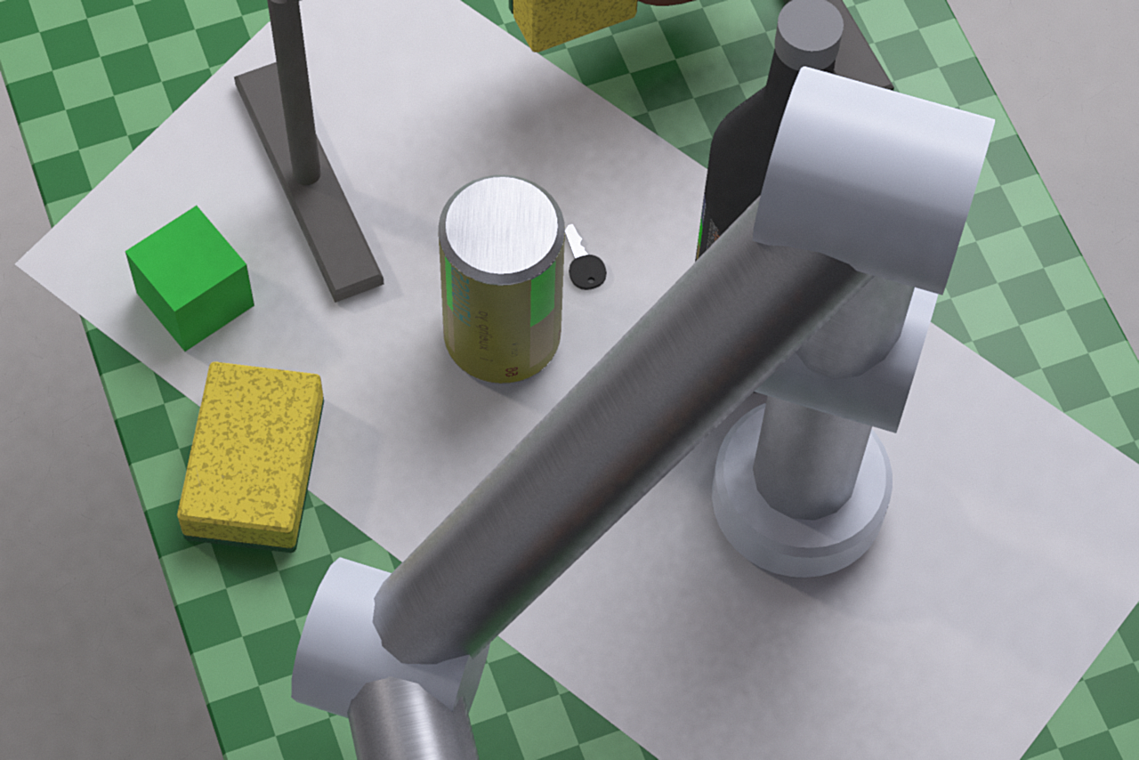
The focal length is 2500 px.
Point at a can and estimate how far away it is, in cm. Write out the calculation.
Position in the image: (502, 278)
Opposite edges: (440, 279), (562, 279)
Size in pixels = 562 − 440 = 122 px
Real size ≈ 6.4 cm
Depth = focal length × real size / size in pixels = 2500 × 6.4 / 122 = 131.1 cm
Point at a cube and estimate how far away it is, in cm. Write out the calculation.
Position in the image: (190, 278)
Opposite edges: (159, 229), (222, 326)
Size in pixels = √((222 − 159)² + (326 − 229)²) = 116 px
Real size ≈ 6.5 cm
Depth = focal length × real size / size in pixels = 2500 × 6.5 / 116 = 140.1 cm
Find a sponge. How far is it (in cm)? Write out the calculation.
Position in the image: (252, 457)
Opposite edges: (234, 546), (267, 368)
Size in pixels = √((267 − 234)² + (546 − 368)²) = 181 px
Real size ≈ 9.9 cm
Depth = focal length × real size / size in pixels = 2500 × 9.9 / 181 = 136.7 cm
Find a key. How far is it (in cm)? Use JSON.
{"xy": [584, 263], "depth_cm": 142.3}
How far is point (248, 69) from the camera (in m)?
1.48
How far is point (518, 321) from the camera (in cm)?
132.3
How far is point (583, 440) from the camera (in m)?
1.07
